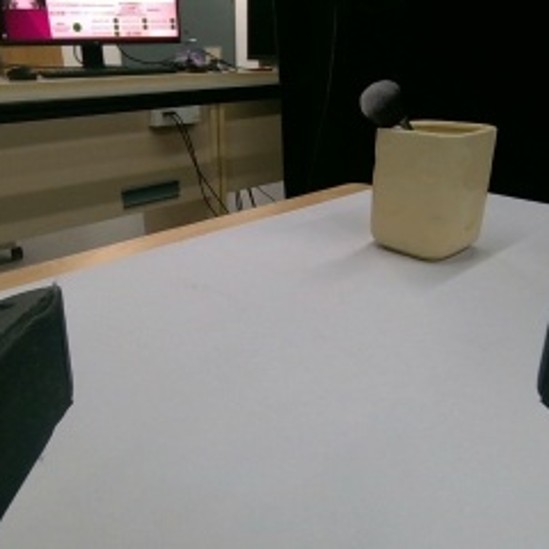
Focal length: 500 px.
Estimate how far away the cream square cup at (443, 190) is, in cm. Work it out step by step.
True size: about 9.6 cm
Edge pixels: (375, 186), (486, 193)
Size in the image = sqrt((486 - 375)^2 + (193 - 186)^2) = 111 px
Depth = focal length * true size / size in the image = 500 * 9.6 / 111 = 43.2 cm
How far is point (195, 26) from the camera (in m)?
2.789
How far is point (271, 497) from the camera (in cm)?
20.6
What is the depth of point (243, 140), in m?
1.783
